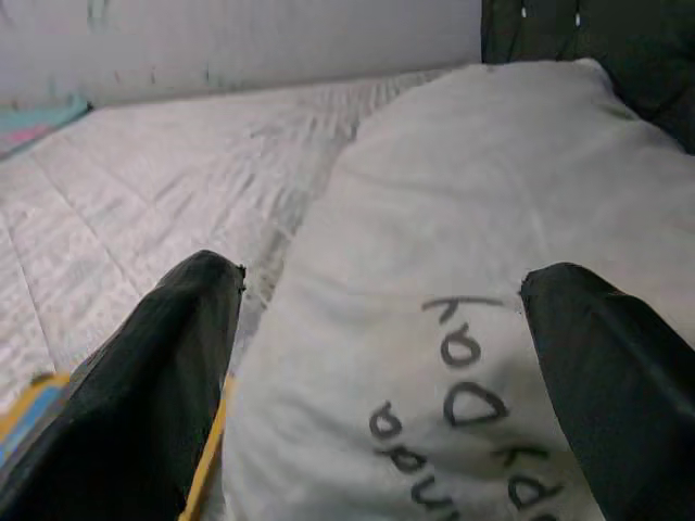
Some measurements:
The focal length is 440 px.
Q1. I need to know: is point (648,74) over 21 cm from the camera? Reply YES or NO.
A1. YES

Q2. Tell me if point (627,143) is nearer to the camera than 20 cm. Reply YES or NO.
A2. NO

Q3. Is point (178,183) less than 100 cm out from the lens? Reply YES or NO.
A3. YES

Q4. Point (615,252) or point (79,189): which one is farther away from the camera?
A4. point (79,189)

